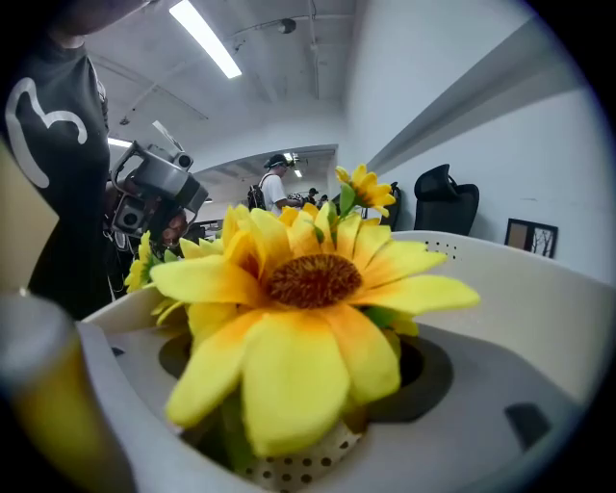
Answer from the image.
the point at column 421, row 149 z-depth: 0.75 meters.
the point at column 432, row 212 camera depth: 0.64 meters.
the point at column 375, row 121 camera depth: 1.05 meters.
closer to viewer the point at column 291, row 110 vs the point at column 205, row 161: The point at column 291, row 110.
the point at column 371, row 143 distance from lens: 1.28 meters.
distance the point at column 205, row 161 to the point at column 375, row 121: 3.10 meters.
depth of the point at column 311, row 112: 2.06 meters.
